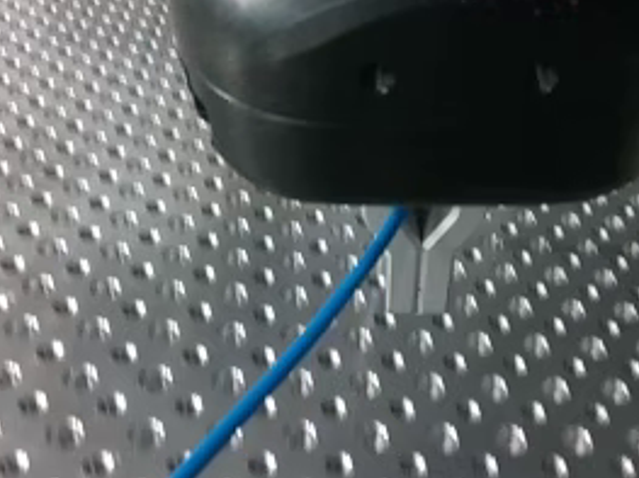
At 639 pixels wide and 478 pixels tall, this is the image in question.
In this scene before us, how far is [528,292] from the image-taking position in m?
0.263

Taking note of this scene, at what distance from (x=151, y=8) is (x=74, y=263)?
0.257 metres

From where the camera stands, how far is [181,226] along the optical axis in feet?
0.899

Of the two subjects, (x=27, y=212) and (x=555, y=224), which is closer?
(x=27, y=212)

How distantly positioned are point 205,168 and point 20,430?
5.70 inches

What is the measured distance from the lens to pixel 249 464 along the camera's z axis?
0.189 meters

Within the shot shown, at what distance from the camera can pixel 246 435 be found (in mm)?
197

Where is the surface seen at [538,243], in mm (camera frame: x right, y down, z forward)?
(88, 2, 293)

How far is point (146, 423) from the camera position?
19.7 cm

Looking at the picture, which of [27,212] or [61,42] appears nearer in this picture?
[27,212]

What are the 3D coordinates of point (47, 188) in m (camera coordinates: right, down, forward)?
(-0.101, -0.019, 0.284)

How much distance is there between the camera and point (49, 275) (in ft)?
0.795

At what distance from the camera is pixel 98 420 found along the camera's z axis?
19.6 centimetres

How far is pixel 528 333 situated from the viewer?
0.803 ft

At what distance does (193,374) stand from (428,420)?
69 mm

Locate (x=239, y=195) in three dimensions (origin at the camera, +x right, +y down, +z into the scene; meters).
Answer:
(-0.032, -0.017, 0.296)

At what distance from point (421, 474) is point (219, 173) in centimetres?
16.1

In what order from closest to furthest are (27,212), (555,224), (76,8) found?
(27,212)
(555,224)
(76,8)

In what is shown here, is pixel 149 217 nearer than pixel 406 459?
No

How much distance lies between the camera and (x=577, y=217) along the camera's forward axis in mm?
313

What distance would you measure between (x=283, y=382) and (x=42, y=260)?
0.093m

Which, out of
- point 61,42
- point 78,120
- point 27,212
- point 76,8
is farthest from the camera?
point 76,8

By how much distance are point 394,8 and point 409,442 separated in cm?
15.1
